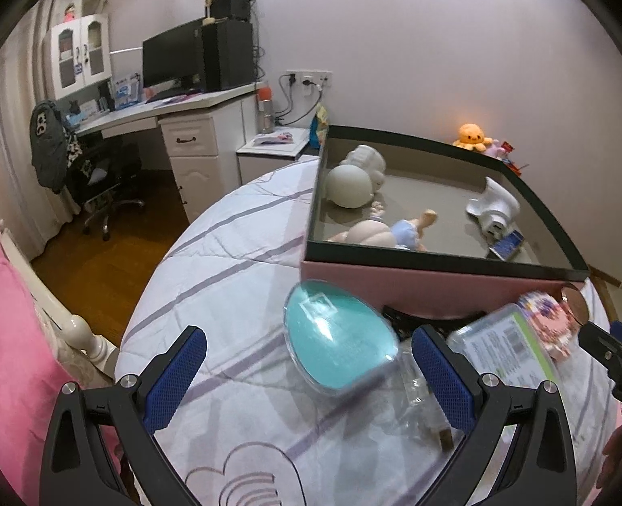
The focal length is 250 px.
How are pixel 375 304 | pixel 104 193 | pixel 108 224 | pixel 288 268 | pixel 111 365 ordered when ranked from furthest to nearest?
pixel 108 224 > pixel 104 193 > pixel 111 365 > pixel 288 268 > pixel 375 304

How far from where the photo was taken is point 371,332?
12.0 cm

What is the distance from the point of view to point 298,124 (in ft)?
4.13

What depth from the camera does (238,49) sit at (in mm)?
845

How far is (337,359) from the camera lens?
0.360 feet

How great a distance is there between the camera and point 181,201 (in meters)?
1.50

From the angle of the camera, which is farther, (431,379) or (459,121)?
(459,121)

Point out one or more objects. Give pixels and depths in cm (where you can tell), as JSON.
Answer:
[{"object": "teal egg-shaped case", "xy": [337, 342], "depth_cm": 11.7}, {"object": "computer desk", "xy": [183, 111], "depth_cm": 81.4}, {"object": "clear jar", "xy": [417, 378]}, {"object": "pink box", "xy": [434, 285], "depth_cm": 14.1}, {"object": "clear green-labelled case", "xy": [510, 346]}]

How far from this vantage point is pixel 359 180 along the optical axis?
22.5cm

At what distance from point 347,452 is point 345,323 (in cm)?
7.2

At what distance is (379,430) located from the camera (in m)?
0.11

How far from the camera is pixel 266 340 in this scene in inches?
5.82

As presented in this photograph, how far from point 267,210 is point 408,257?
0.517 feet

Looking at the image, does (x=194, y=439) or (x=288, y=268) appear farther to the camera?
(x=288, y=268)

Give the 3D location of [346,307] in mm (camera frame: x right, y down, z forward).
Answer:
(19, 30, 133)

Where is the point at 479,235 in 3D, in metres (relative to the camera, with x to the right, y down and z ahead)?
(0.186, -0.020, 0.229)

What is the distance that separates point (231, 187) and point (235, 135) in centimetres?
25.3

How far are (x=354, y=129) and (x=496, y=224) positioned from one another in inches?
8.15
